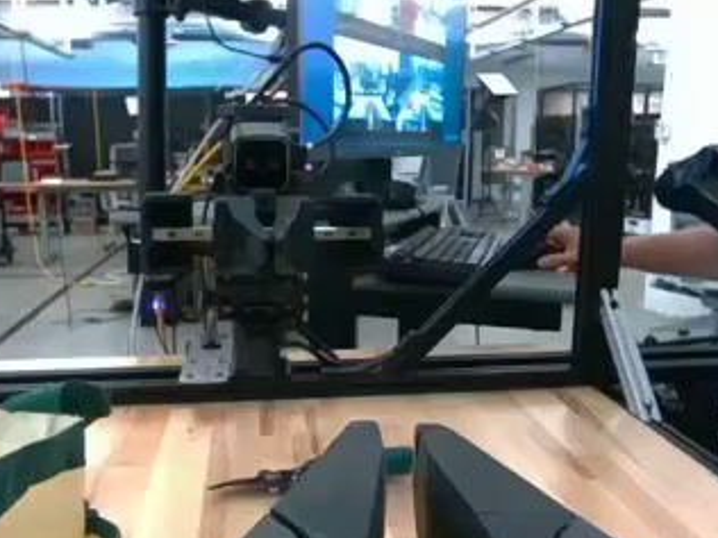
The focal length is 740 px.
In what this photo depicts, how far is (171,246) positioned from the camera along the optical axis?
1.913ft

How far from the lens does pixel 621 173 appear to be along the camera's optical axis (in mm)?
727

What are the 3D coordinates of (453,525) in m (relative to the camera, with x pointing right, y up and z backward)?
(0.011, -0.029, -0.082)

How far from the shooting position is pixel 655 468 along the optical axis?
563mm

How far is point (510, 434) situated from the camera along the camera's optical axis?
2.053 ft

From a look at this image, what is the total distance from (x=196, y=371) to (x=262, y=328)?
87mm

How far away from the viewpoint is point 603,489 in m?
0.532

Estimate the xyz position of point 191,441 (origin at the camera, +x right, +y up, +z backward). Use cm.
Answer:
(-13.9, -14.3, -59.6)

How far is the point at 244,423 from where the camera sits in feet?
2.082

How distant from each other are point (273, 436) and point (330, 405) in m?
0.085

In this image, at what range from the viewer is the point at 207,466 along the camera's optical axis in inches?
21.87

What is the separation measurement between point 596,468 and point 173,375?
41.8 cm

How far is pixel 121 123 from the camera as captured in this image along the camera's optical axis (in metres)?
4.310

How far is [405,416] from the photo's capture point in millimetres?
661

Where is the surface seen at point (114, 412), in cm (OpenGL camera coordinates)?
(-22.3, -13.1, -65.6)
